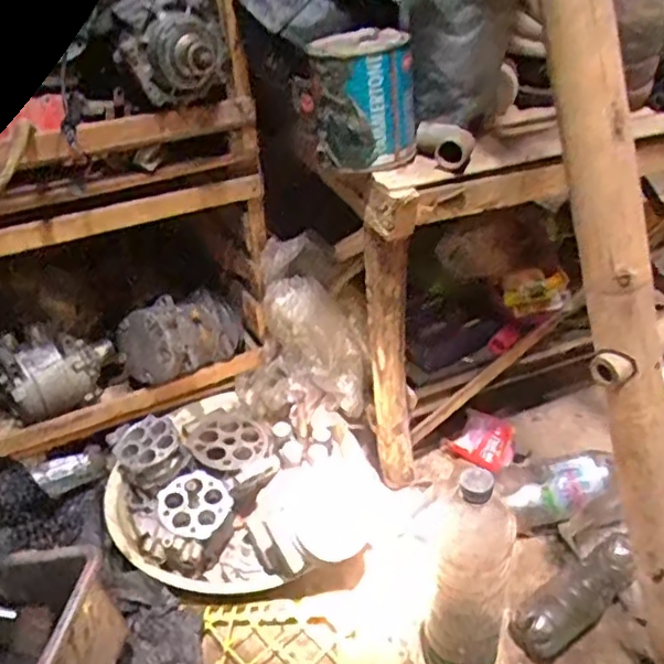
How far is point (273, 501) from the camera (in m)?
0.94
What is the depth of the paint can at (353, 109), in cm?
74.2
